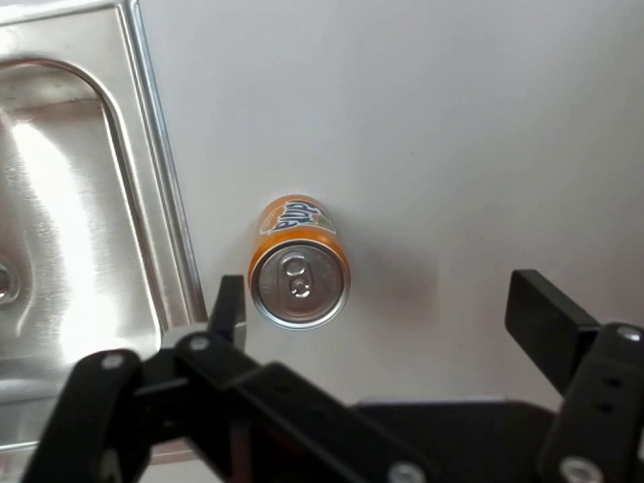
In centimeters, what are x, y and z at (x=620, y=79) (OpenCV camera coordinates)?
(20.4, -11.1, 35.6)

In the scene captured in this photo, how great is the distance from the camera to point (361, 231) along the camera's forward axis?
0.374 m

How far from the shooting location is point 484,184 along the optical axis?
37.0 cm

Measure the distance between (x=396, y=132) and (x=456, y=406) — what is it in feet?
0.914

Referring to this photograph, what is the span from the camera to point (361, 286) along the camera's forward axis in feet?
1.273

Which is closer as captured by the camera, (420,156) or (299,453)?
(299,453)

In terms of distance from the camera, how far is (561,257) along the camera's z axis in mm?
393

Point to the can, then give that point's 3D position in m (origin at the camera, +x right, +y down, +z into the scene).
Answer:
(300, 282), at (-0.013, 0.023, 0.282)

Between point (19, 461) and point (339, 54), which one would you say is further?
point (19, 461)

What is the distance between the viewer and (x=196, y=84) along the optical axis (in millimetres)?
332

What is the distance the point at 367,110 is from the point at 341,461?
30.2 centimetres

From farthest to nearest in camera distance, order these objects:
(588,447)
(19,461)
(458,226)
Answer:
(19,461) → (458,226) → (588,447)

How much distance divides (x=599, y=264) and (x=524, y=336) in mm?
284

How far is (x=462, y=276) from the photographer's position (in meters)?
0.392

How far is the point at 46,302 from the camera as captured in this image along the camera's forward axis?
0.473 m

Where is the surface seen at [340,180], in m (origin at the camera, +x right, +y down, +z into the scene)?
(0.013, -0.044, 0.361)

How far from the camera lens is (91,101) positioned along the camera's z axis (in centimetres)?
41.6

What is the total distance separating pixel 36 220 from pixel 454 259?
0.378 metres
